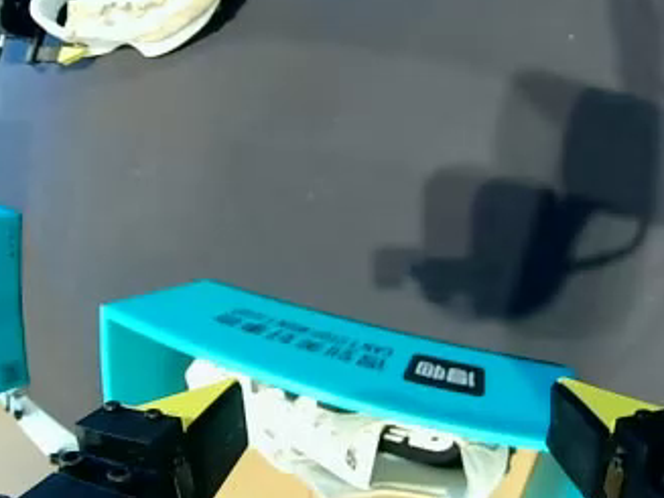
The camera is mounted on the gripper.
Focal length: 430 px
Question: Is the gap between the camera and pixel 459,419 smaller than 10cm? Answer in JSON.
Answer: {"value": false}

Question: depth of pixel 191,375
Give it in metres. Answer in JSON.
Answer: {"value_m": 0.379}

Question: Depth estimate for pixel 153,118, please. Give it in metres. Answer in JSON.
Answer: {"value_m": 0.448}

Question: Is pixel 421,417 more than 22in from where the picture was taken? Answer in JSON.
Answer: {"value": false}

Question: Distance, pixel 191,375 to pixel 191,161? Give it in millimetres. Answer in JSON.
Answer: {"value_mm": 214}

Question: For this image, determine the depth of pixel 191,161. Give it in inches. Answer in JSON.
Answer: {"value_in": 17.0}

